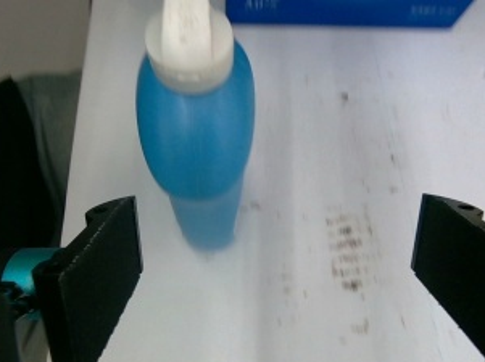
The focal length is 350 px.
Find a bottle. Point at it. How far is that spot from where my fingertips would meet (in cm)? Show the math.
Where the fingertips would meet: pixel (267, 213), depth ≈ 11.2 cm
Bottle: pixel (195, 79), depth ≈ 13.0 cm
Ahead = object depth − fingertip depth = 13.0 − 11.2 = 1.8 cm
Right of the fingertips ≈ -2.5 cm
Down from the fingertips ≈ -4.9 cm
Straight-line distance = √(ahead² + right² + down²) = √(1.8² + (-2.5)² + (-4.9)²) = 5.8 cm
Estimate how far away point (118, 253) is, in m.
0.087
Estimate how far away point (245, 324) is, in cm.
27.2
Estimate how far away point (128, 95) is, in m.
0.335
